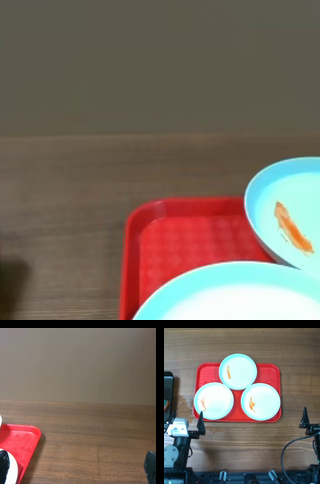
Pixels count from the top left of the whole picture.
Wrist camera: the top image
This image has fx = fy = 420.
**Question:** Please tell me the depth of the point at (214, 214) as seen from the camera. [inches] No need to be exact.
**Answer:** 17 inches

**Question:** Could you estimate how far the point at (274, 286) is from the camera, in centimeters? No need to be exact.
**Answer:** 32 centimeters

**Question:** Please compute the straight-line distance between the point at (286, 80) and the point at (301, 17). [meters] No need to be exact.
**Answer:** 0.09 meters

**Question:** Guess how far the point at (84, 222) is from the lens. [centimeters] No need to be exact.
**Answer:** 42 centimeters

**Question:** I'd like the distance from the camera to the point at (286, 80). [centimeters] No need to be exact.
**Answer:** 61 centimeters

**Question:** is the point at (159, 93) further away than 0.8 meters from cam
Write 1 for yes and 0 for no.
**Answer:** 0

